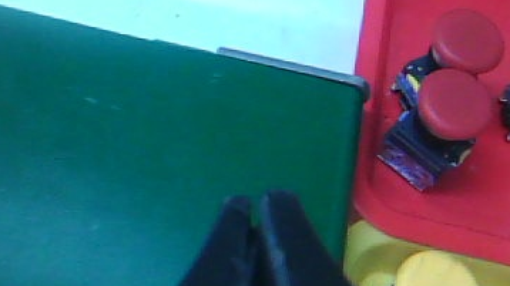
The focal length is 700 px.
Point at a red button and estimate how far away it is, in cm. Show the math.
Position in the image: (453, 100)
Opposite edges: (426, 77), (479, 131)
Span in the image = √((479 − 426)² + (131 − 77)²) = 76 px
Real span ≈ 3.6 cm
Distance from the camera = focal length × real span / span in the image = 700 × 3.6 / 76 = 33.2 cm
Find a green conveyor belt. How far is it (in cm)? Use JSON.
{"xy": [17, 171], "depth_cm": 31.2}
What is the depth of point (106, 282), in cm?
29.5
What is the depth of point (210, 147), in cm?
32.8
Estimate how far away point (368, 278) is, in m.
0.372
